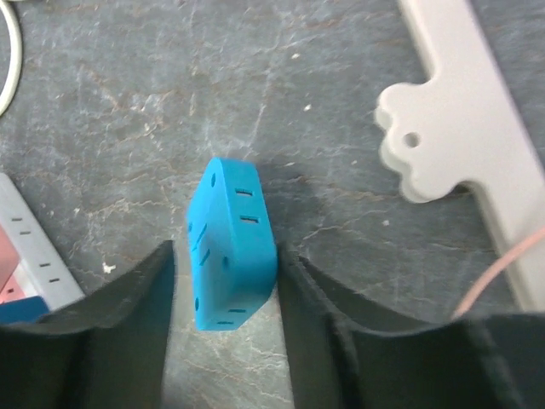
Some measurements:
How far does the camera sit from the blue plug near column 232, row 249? 13.1 centimetres.
